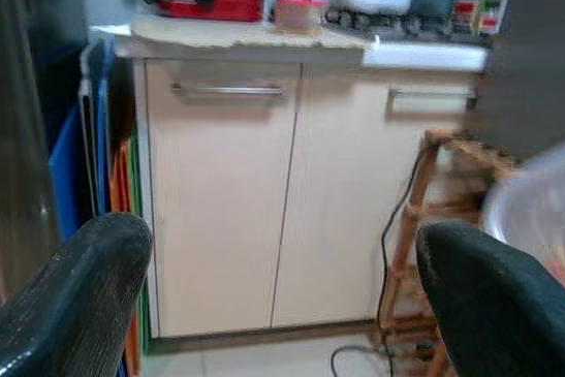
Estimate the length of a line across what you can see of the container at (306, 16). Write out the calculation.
Real span ≈ 10.1 cm
Endpoints: (275, 11), (323, 19)
Span in pixels = sqrt((323 - 275)^2 + (19 - 11)^2) = 49 px
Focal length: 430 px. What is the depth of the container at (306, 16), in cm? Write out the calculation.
Distance from the camera = focal length * real span / span in pixels = 430 * 10.1 / 49 = 88.6 cm
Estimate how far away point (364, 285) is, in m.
1.112
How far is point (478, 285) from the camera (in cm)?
7.7
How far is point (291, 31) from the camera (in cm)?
85.9
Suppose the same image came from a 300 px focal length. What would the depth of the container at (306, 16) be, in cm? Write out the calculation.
Distance from the camera = focal length * real span / span in pixels = 300 * 10.1 / 49 = 61.8 cm
